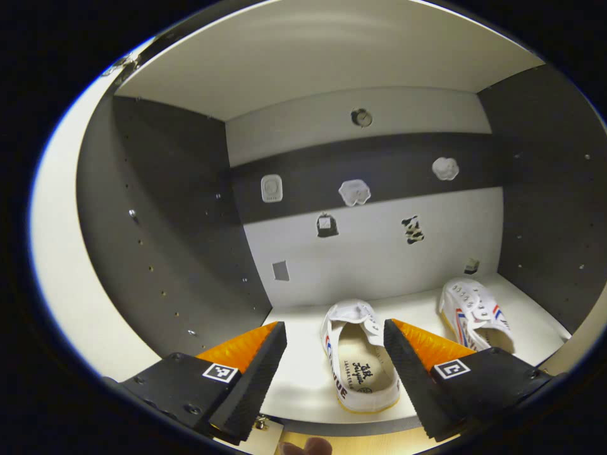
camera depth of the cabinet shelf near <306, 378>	19.3cm
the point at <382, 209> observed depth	29.4cm
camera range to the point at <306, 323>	32.2cm
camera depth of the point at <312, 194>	31.1cm
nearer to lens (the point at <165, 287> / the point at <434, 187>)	the point at <165, 287>
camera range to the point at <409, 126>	24.6cm
